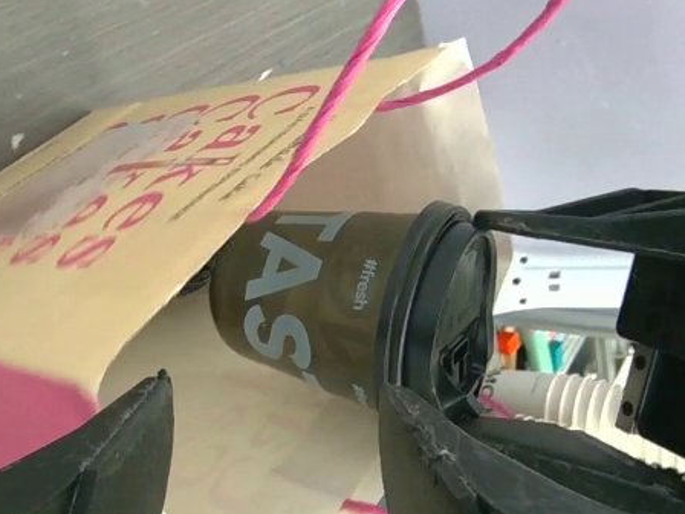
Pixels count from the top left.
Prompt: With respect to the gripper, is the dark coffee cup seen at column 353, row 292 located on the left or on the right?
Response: right

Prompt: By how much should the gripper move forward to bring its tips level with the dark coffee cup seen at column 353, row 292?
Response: about 70 mm

